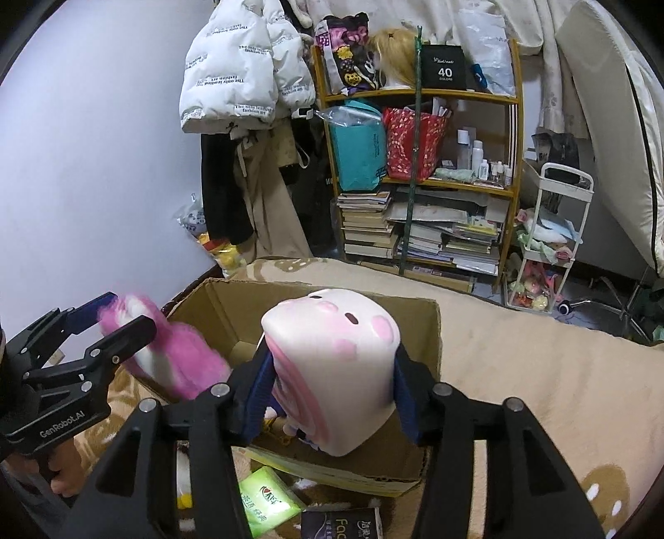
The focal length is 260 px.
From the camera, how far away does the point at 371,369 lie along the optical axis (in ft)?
0.306

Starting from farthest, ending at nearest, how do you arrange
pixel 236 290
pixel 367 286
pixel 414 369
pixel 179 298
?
pixel 179 298 > pixel 367 286 > pixel 236 290 > pixel 414 369

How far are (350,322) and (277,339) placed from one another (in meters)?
0.030

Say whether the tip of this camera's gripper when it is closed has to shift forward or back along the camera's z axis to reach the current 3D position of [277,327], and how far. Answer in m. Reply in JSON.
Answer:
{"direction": "back", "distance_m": 0.029}

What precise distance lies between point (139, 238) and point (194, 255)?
1.011 feet

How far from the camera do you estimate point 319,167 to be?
1.023m

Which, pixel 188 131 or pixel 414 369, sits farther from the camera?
pixel 188 131

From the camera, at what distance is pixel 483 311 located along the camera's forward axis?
0.323 m

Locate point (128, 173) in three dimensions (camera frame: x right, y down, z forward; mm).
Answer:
(-820, -412, 731)

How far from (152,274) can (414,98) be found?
4.117 ft

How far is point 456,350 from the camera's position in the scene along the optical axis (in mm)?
277

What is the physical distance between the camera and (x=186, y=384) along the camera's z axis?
0.155 meters

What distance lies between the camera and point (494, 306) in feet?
1.109

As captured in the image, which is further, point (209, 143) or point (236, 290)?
point (209, 143)

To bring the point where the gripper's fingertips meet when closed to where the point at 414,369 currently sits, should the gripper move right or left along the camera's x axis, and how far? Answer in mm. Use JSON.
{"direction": "right", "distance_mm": 32}

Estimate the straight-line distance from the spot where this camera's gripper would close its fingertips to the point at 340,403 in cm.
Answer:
4.1

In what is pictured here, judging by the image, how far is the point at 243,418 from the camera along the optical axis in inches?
2.66

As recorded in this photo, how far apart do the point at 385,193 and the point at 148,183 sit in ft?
3.190

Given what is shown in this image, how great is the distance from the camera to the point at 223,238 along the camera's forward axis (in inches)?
38.45

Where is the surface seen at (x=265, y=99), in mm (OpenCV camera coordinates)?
(-184, -494, 578)

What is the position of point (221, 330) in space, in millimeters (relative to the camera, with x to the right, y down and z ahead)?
(-137, 70, 297)

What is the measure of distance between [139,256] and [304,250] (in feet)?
2.424

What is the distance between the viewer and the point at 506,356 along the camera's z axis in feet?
0.825

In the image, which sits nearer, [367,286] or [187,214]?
[367,286]

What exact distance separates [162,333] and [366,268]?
0.368m

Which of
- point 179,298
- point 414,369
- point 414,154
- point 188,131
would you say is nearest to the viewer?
point 414,369

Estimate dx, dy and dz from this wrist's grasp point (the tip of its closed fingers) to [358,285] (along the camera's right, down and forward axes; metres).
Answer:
(0.044, -0.019, 0.293)
